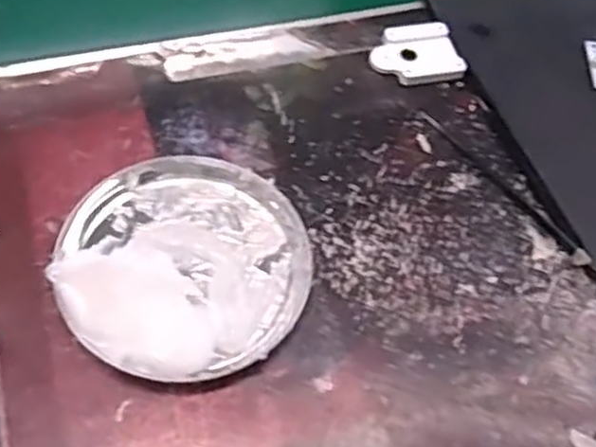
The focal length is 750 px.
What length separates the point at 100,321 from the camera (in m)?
0.350

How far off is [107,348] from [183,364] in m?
0.036

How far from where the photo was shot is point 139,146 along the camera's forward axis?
433mm

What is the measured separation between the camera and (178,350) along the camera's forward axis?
1.165 feet

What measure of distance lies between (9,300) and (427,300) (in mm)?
214

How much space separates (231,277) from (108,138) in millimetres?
120

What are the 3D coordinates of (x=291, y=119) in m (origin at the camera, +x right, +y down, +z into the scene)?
(-0.004, -0.063, 0.454)

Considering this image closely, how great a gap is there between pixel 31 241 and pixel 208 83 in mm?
149

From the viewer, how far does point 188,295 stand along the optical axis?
1.211 feet

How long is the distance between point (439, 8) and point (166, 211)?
9.47 inches

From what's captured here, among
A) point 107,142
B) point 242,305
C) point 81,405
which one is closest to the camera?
point 81,405

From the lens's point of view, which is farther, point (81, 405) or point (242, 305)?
point (242, 305)

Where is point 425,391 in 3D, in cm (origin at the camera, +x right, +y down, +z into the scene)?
(6.1, 8.1, 36.8)

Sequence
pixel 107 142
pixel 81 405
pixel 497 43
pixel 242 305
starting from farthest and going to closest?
pixel 497 43 → pixel 107 142 → pixel 242 305 → pixel 81 405

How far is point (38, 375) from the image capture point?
0.352 metres

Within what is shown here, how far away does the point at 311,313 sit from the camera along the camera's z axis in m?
0.385

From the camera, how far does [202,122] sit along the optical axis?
44.7 centimetres

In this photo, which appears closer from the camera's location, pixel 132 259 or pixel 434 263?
pixel 132 259

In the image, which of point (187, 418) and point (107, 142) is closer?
point (187, 418)

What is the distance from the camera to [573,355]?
386mm

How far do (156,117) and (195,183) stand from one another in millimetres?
54

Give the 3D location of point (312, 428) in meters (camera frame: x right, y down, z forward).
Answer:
(0.006, 0.096, 0.353)

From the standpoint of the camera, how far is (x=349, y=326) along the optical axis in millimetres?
384
